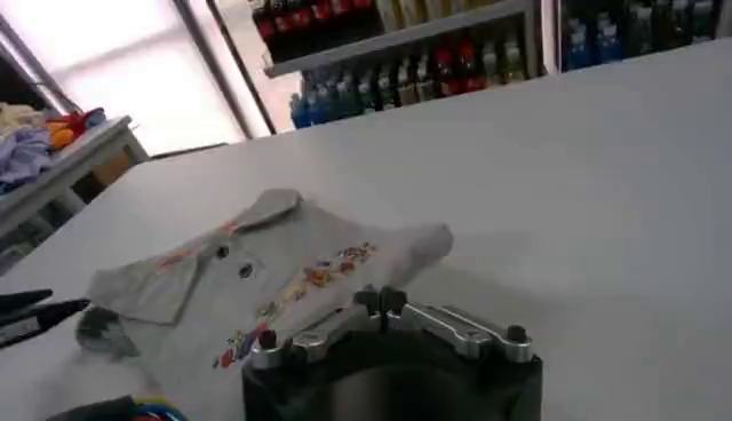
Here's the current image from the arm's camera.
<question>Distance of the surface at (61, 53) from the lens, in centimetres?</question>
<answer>Roughly 229.5 cm.</answer>
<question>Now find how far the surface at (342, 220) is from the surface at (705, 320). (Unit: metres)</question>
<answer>Roughly 0.291 m.</answer>
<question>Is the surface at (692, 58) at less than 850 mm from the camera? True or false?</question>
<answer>True.</answer>
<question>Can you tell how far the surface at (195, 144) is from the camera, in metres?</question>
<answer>Roughly 2.541 m.</answer>
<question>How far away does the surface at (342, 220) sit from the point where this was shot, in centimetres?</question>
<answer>Roughly 39.4 cm.</answer>
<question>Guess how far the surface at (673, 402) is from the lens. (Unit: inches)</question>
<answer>Roughly 7.6 in.</answer>
